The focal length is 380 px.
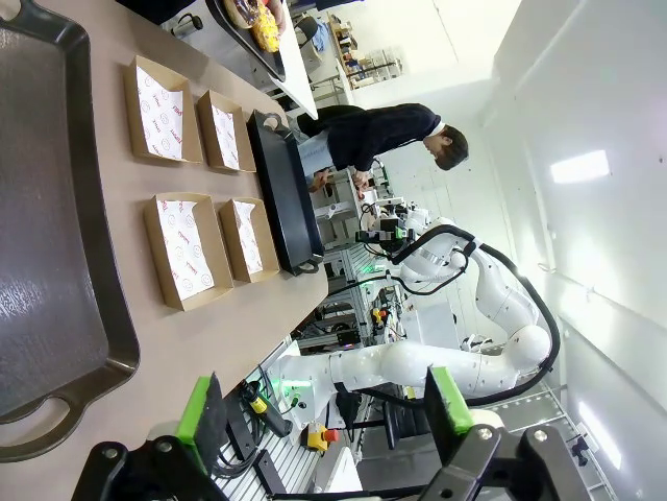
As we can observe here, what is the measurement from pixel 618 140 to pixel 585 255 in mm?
1175

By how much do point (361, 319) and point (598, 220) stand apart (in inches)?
78.90

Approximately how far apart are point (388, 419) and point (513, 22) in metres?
3.927

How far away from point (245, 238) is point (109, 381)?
1.355 ft

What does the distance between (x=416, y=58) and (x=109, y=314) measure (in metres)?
4.996

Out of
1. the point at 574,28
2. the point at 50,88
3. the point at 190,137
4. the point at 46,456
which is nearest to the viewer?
the point at 46,456

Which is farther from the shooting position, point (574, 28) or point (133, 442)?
point (574, 28)

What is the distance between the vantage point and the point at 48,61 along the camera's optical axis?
27.7 centimetres

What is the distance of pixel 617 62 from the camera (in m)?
1.612

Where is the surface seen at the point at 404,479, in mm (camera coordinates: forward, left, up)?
(3565, -780, -2433)

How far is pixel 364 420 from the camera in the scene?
333.7 centimetres

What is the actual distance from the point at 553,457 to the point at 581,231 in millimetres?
3411

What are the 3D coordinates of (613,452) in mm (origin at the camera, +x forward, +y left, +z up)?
(2284, -2422, -1699)

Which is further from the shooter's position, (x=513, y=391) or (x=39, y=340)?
(x=513, y=391)

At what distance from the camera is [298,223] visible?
97.8 cm

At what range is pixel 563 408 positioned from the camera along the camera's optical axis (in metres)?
3.508

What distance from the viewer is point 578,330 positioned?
9.923ft

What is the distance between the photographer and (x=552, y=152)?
2.969 metres

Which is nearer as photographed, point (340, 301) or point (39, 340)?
point (39, 340)

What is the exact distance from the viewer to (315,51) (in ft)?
14.360

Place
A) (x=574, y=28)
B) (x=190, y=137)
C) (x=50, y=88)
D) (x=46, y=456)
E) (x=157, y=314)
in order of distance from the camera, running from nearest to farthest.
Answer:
(x=46, y=456) < (x=50, y=88) < (x=157, y=314) < (x=190, y=137) < (x=574, y=28)

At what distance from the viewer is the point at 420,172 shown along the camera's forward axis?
463.3 centimetres

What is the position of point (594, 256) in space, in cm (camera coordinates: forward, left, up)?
(258.0, -214.2, -0.5)
